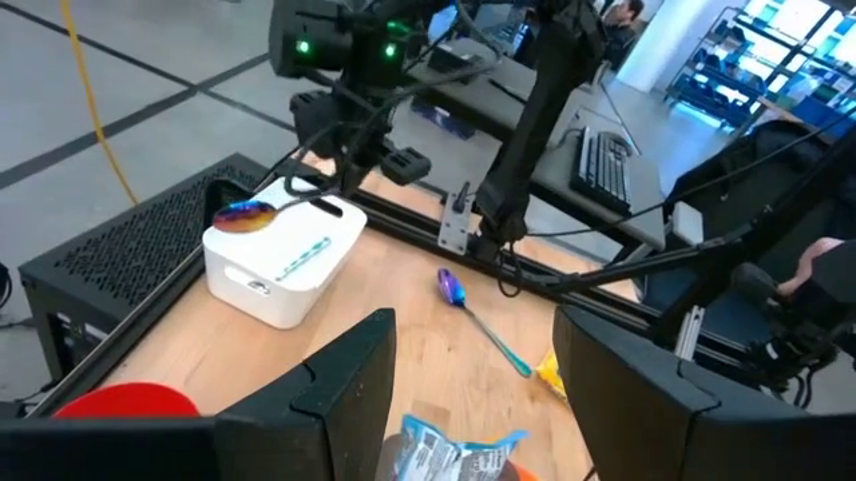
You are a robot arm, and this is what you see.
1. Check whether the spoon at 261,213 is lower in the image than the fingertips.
no
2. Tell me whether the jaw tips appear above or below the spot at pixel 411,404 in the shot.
above
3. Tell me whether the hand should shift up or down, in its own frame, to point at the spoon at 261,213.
down
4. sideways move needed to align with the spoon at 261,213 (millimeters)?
left by 200 millimeters
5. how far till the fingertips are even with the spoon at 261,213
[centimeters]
about 36.5 centimeters
